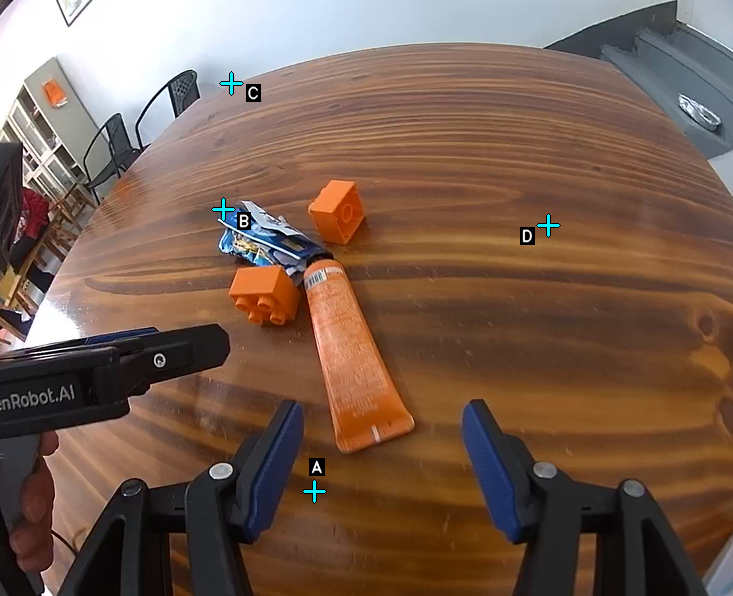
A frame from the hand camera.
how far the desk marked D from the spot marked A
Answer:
It comes to 21.4 cm.
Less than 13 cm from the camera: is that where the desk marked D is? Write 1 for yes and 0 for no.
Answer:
0
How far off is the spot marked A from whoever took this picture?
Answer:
Estimated at 13.7 cm.
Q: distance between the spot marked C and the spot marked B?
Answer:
Looks like 200.7 cm.
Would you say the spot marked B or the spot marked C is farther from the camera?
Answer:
The spot marked C.
